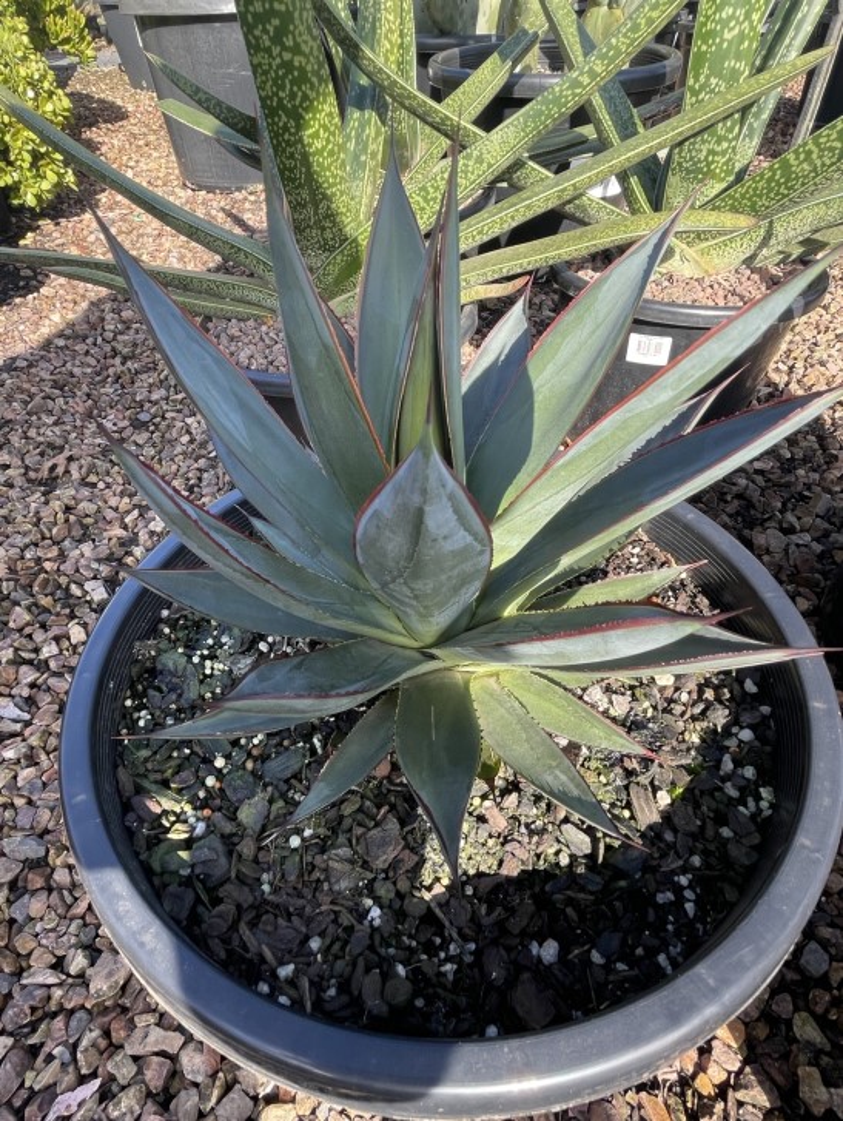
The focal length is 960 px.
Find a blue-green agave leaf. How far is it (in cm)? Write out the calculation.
Location: (241, 418)
Edges: (102, 227), (352, 563)
Size in the image = √((352 − 102)² + (563 − 227)²) = 419 px
Real size ≈ 29.3 cm
Distance = focal length × real size ÷ size in the image = 960 × 29.3 ÷ 419 = 67.1 cm
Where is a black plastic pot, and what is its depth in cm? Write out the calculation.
Location: (683, 333)
Edges: (615, 358), (819, 302)
Size in the image = √((819 − 615)² + (358 − 302)²) = 212 px
Real size ≈ 26.2 cm
Distance = focal length × real size ÷ size in the image = 960 × 26.2 ÷ 212 = 118.6 cm
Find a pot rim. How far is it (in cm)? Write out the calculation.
Location: (538, 82)
Edges: (427, 67), (680, 70)
Size in the image = √((680 − 427)² + (70 − 67)²) = 253 px
Real size ≈ 39.7 cm
Distance = focal length × real size ÷ size in the image = 960 × 39.7 ÷ 253 = 150.6 cm
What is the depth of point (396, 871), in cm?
76.9
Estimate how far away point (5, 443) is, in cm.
133.6
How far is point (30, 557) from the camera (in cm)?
114.5
